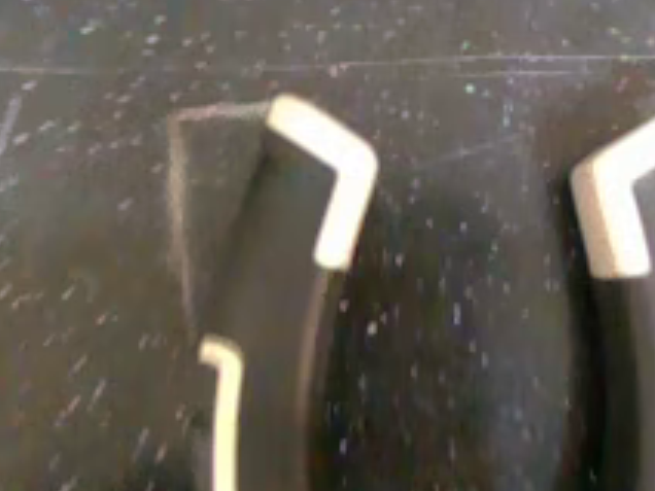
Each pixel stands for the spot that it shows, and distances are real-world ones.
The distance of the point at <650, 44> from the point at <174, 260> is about 58 mm.
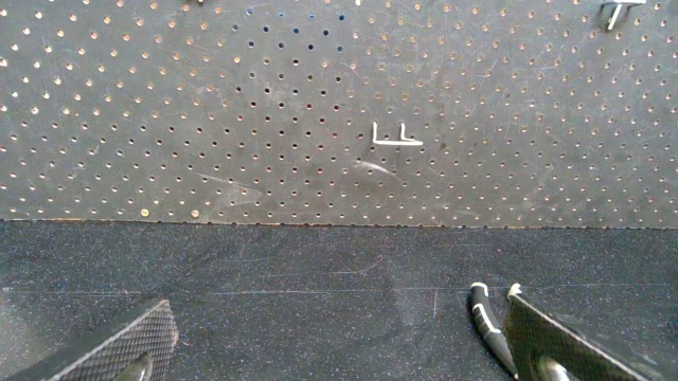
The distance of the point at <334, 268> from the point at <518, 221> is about 229 mm.
